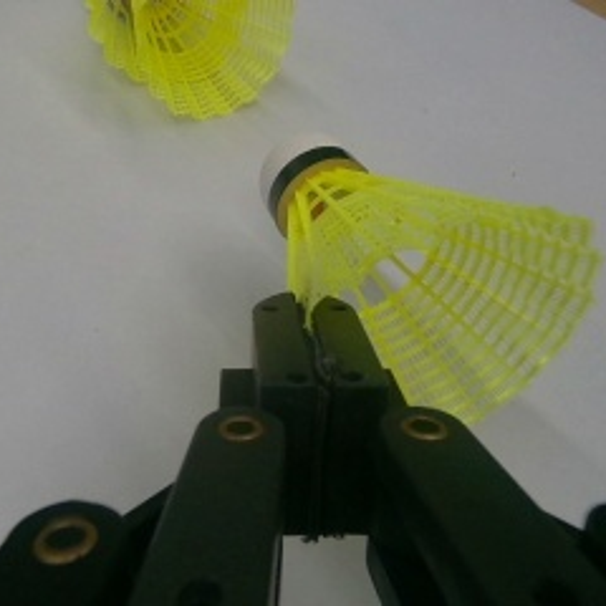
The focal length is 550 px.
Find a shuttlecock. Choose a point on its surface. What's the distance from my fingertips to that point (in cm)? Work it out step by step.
Where the fingertips would meet: at (294, 345), depth ≈ 11.2 cm
Shuttlecock: at (195, 46), depth ≈ 22.9 cm
Forward = object depth − fingertip depth = 22.9 − 11.2 = 11.7 cm
Right of the fingertips ≈ -3.2 cm
Down from the fingertips ≈ -11.6 cm
Straight-line distance = √(forward² + right² + down²) = √(11.7² + (-3.2)² + (-11.6)²) = 16.8 cm
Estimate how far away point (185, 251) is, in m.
0.175
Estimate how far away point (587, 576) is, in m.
0.049
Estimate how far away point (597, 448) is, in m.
0.152
